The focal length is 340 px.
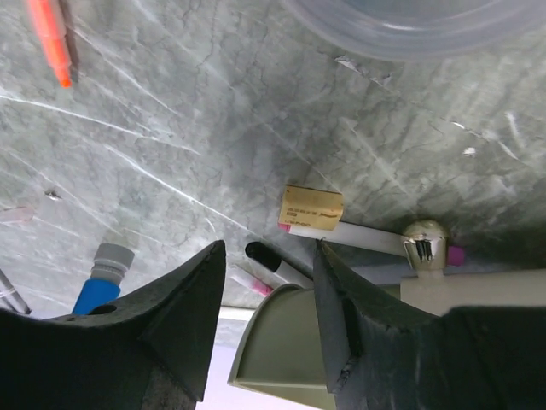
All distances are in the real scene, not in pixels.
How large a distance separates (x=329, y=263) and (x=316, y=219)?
7.6cm

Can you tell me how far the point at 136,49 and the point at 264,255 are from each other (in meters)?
0.162

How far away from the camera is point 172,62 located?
0.125 metres

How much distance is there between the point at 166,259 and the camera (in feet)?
0.950

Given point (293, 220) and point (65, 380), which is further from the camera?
point (293, 220)

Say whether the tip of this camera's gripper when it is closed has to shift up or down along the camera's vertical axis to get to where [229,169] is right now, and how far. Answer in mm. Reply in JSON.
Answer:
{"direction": "up", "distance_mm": 36}

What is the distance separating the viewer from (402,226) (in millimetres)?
206

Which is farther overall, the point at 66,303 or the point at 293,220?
the point at 66,303

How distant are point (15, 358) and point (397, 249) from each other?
0.653 ft

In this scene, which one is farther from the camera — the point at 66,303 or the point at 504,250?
the point at 66,303

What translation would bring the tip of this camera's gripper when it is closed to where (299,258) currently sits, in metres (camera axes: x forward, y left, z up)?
(0.111, -0.021, -0.024)

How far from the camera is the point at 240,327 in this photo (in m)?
0.480

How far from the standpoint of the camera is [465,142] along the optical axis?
0.143 metres

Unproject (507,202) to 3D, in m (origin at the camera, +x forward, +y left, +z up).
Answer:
(0.176, -0.120, 0.000)

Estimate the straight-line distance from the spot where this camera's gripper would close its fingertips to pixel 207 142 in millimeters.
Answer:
57

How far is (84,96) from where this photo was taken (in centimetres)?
14.4

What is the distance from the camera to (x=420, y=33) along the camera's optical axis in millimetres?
107

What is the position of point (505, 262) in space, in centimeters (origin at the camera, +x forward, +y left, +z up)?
(23.2, -15.8, -4.1)

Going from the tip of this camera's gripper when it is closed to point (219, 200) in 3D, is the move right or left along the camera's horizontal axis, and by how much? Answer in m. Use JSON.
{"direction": "left", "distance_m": 0.031}

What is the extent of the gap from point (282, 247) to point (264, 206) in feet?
0.181

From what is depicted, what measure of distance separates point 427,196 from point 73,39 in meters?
0.173

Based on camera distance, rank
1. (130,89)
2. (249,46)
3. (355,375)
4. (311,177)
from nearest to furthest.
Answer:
(355,375)
(249,46)
(130,89)
(311,177)

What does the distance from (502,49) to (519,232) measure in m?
0.133

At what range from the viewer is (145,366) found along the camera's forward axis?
0.065 m

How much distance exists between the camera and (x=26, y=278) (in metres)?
0.386

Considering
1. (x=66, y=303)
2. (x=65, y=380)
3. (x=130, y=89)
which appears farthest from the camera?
(x=66, y=303)

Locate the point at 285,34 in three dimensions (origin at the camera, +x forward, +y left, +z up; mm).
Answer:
(112, -2, 57)
